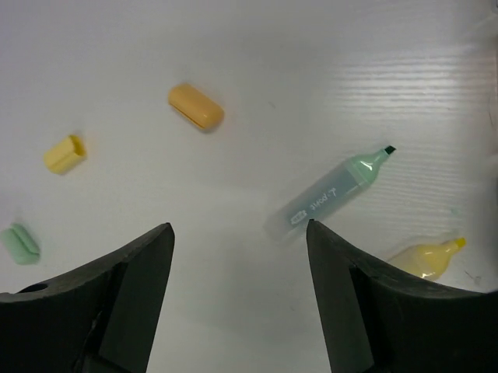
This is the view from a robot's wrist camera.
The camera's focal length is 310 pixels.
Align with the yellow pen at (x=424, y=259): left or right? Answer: right
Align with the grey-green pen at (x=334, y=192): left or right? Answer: right
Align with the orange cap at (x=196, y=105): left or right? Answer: left
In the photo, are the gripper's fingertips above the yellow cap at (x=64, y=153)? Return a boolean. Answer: false
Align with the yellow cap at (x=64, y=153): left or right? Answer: left
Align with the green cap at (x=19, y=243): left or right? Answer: left
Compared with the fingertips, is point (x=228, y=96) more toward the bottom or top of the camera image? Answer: top
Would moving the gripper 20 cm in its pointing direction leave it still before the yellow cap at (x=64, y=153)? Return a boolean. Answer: false
